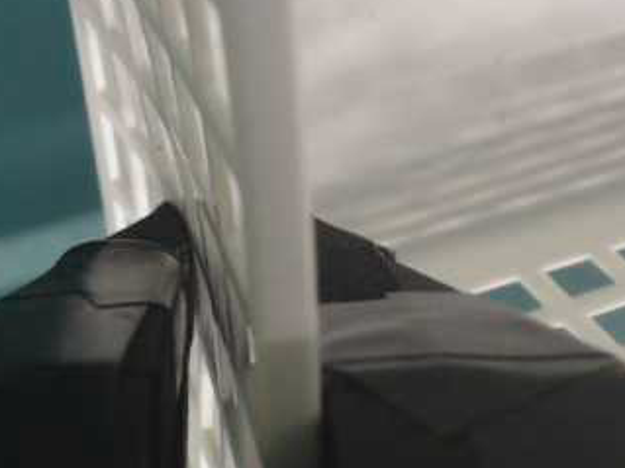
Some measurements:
(1) Along the viewing direction, how far away is pixel column 73, row 61?
Solution: 27.1 cm
(2) Less than 50 cm from the camera: is that where pixel column 55, row 28 is? (Y/N)
Solution: Y
(3) Next, the distance between pixel column 2, row 214 and pixel column 14, row 46.
Solution: 4.1 cm
